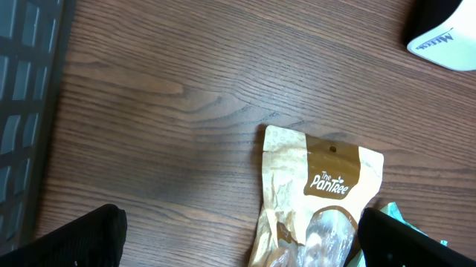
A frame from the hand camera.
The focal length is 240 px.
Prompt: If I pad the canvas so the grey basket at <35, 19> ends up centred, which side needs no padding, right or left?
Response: right

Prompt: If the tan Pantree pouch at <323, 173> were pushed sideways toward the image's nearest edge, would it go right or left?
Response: right

